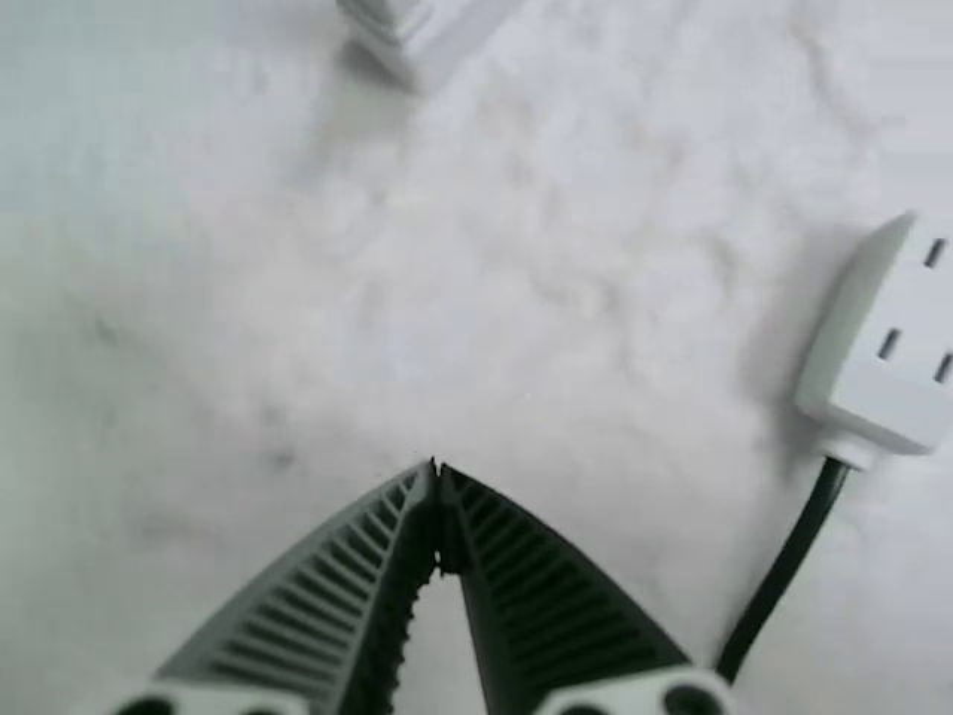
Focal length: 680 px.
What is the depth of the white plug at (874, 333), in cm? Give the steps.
Real size ≈ 4.6 cm
Opposite edges: (874, 234), (874, 461)
Apparent size = 461 - 234 = 227 px
Depth = focal length × real size / apparent size = 680 × 4.6 / 227 = 13.8 cm
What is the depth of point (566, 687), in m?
0.079
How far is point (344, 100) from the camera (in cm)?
16.0
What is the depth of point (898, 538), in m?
0.144
